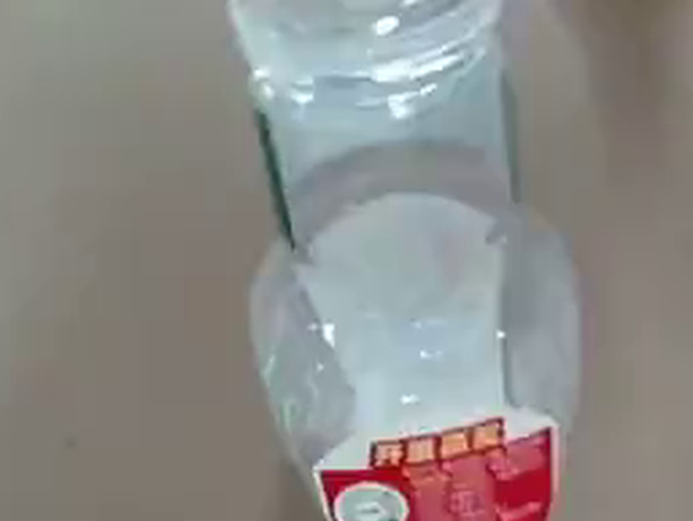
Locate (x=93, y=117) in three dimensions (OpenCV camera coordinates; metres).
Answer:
(-0.120, -0.069, 0.519)

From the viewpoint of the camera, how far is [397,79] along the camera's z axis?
15.0 centimetres

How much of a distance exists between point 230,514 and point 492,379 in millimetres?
165

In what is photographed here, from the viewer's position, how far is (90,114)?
0.521 m

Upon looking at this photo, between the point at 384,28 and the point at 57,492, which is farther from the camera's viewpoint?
the point at 57,492

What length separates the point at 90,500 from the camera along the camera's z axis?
0.336m

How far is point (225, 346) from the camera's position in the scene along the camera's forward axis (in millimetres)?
379

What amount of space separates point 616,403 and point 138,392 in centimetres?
16.0

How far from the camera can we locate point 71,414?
0.364 m

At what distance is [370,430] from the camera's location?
18.0 cm

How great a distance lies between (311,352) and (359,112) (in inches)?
1.87

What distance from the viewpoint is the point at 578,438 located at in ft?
1.063

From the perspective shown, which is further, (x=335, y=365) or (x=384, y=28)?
(x=335, y=365)

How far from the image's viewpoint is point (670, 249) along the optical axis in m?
0.386

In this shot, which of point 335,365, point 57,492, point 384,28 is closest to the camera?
point 384,28

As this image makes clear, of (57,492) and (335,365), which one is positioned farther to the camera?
(57,492)

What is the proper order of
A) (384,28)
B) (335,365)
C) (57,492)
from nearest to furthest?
(384,28)
(335,365)
(57,492)

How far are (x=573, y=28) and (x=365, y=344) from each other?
0.400 m

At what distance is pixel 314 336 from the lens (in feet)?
0.588

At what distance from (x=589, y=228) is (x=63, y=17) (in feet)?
1.159

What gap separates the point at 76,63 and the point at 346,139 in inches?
17.39

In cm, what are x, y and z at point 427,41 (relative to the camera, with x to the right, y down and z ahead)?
(1.2, -3.2, 15.0)

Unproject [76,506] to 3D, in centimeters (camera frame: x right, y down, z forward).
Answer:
(-8.0, 7.4, 33.5)
